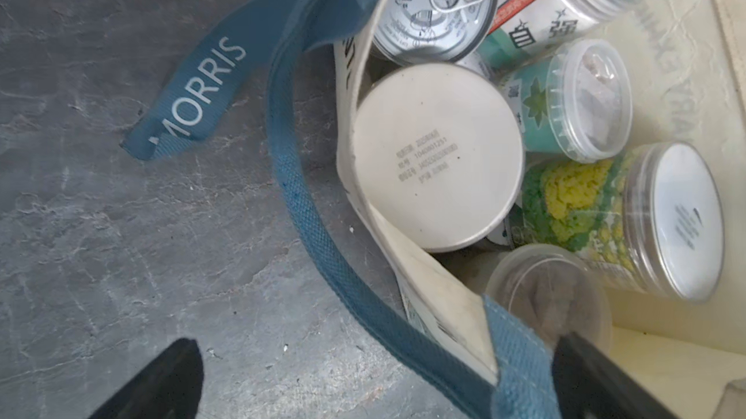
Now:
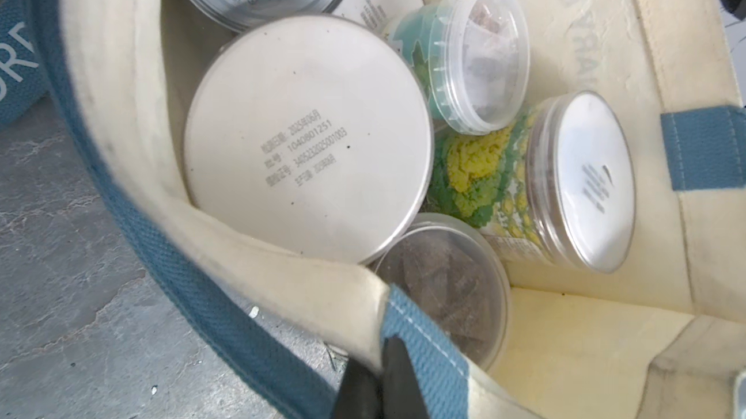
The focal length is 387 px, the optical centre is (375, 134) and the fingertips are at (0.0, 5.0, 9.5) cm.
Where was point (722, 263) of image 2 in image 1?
out of view
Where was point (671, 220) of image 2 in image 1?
out of view
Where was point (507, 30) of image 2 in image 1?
[611, 81]
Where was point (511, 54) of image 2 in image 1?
[616, 102]
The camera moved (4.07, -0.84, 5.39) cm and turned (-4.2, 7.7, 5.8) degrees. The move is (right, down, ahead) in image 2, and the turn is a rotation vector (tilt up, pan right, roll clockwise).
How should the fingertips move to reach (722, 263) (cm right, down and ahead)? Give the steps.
In image 1: out of view, so can't triangulate
Estimated depth ≈ 19.0 cm
Right of the camera ≈ 17.1 cm
Down from the camera ≈ 5.9 cm
Offset = (right, down, depth) - fingertips = (17.1, 5.9, 19.0) - (0.0, 5.0, 9.5) = (17.1, 0.9, 9.5) cm
Between the fingers? no
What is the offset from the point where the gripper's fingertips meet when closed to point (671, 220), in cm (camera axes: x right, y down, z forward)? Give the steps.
In image 1: out of view, so can't triangulate
Estimated depth ≈ 20.3 cm
Right of the camera ≈ 15.6 cm
Down from the camera ≈ 4.3 cm
Offset = (right, down, depth) - fingertips = (15.6, 4.3, 20.3) - (0.0, 5.0, 9.5) = (15.6, -0.7, 10.8) cm
Between the fingers? no
